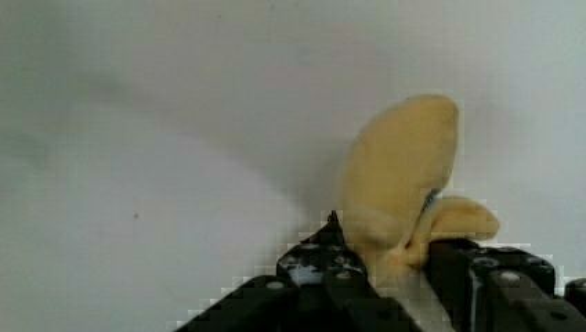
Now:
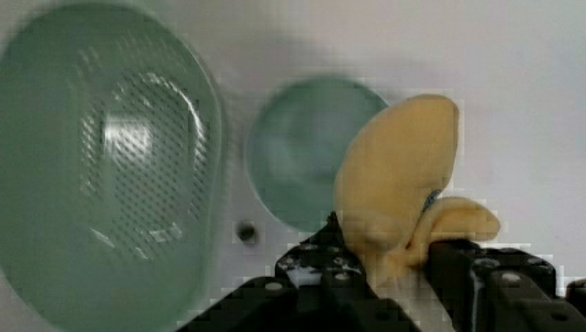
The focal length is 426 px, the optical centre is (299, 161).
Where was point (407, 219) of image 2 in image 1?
moved
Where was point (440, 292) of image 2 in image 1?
on the gripper
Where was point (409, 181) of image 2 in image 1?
moved
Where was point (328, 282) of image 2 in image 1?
on the gripper
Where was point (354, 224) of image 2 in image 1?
moved
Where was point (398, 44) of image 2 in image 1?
out of view
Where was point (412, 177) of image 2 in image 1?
moved
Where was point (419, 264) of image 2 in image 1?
moved
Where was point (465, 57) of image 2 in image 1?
out of view
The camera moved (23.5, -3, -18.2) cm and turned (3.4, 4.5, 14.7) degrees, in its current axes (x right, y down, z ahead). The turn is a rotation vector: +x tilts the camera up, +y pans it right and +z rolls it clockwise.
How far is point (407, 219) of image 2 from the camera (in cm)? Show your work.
Match in image 1: it moved, so can't triangulate
Depth ≈ 15.1 cm
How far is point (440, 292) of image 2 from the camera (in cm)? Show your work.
Match in image 1: it moves with the camera, so can't triangulate
Depth ≈ 14.9 cm
